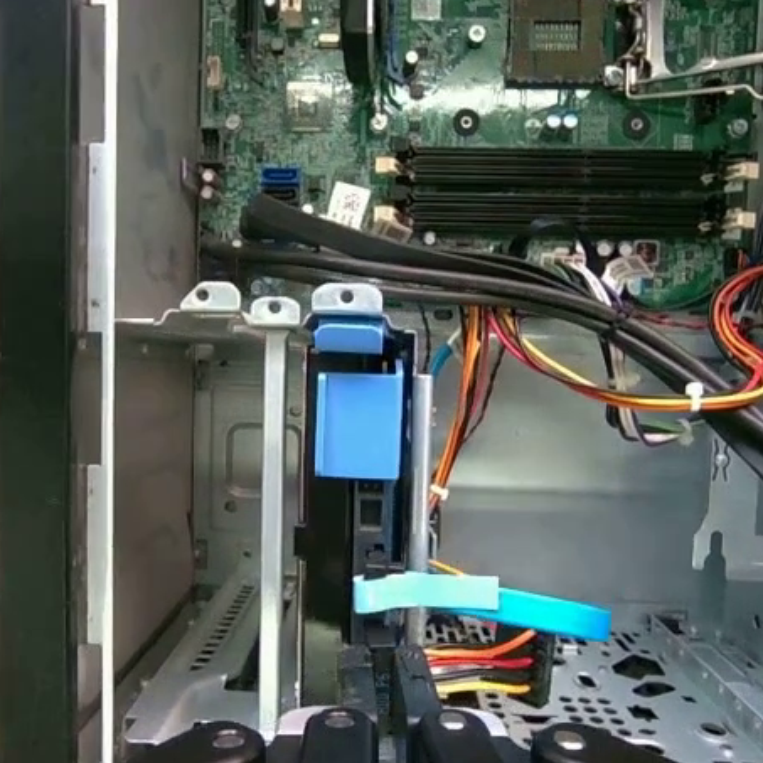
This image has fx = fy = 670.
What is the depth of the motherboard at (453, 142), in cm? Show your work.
Physical span: about 23.9 cm
Endpoints: (203, 131), (748, 156)
Span in the image = sqrt((748 - 203)^2 + (156 - 131)^2) = 546 px
Distance from the camera = focal length * physical span / span in the image = 670 * 23.9 / 546 = 29.3 cm
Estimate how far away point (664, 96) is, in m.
0.29
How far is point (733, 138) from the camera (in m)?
0.29
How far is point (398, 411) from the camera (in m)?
0.17
